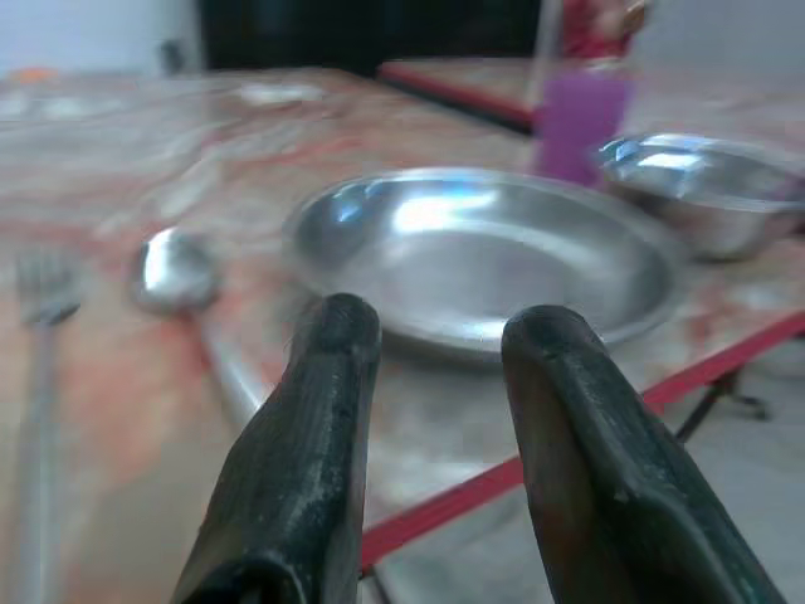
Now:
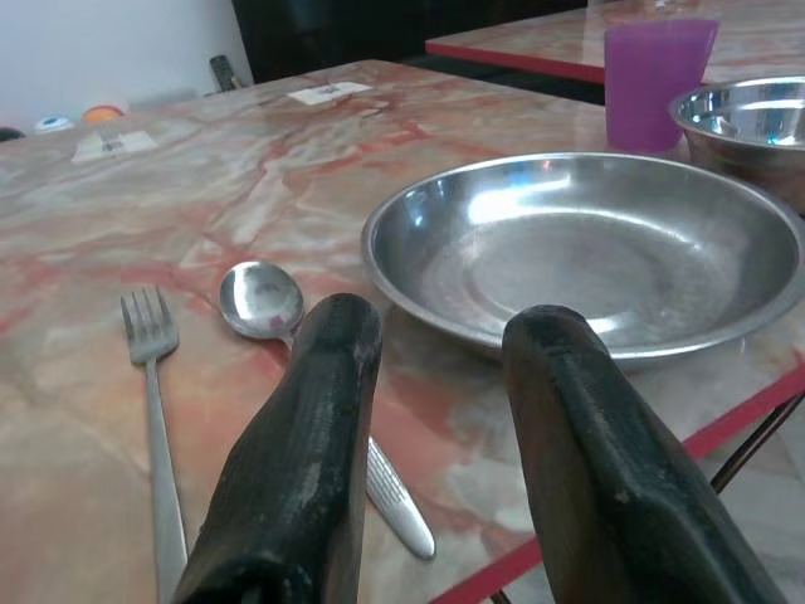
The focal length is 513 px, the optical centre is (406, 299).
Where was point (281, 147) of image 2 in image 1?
[222, 136]
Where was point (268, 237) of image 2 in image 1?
[194, 216]
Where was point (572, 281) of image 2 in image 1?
[485, 290]
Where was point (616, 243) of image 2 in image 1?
[530, 261]
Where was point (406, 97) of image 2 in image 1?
[356, 110]
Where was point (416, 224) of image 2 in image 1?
[345, 221]
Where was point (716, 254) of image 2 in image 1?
[612, 275]
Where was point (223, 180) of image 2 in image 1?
[155, 157]
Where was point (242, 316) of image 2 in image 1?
[151, 288]
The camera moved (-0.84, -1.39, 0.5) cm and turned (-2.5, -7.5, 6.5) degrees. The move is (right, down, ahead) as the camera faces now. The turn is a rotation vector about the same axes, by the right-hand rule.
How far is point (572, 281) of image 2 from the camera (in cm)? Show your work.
In image 1: (485, 290)
Lens distortion: small
Without the rotation = (485, 290) rotated by (2.5, 7.5, -6.5) degrees = (553, 254)
Parallax in y = 254 - 281 = -27 px
Pixels from centre = 254 - 299 = -45 px
Depth = (focal length × move down - pixels from centre × move ahead) / parallax = (513 × (-1.39) - (-45) × 0.5) / (-27) = (-713.07 - (-22.5)) / (-27) = -690.57 / (-27) = 25.6 cm
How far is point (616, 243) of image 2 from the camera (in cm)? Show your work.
In image 1: (530, 261)
Lens distortion: small
Without the rotation = (530, 261) rotated by (2.5, 7.5, -6.5) degrees = (598, 218)
Parallax in y = 218 - 243 = -25 px
Pixels from centre = 218 - 299 = -81 px
Depth = (focal length × move down - pixels from centre × move ahead) / parallax = (513 × (-1.39) - (-81) × 0.5) / (-25) = (-713.07 - (-40.5)) / (-25) = -672.57 / (-25) = 26.9 cm
